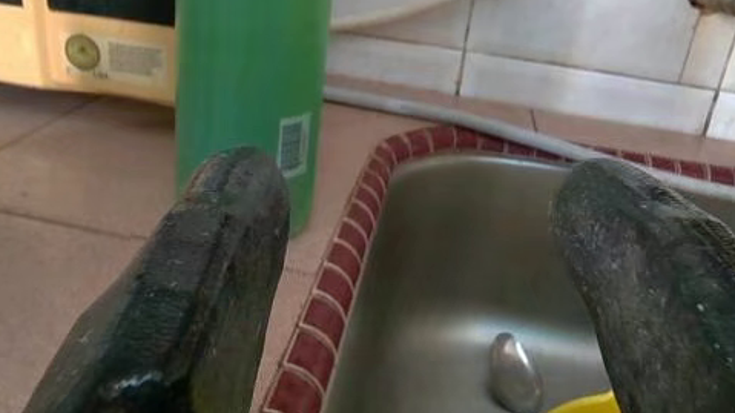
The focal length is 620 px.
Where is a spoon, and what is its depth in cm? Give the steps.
Location: (514, 372)
Endpoints: (488, 379), (542, 379)
Span in the image = 542 - 488 = 54 px
Physical span: about 3.6 cm
Depth = focal length * physical span / span in the image = 620 * 3.6 / 54 = 41.3 cm
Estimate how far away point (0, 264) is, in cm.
22.3
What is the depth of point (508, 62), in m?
0.469
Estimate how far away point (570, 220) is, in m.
0.100
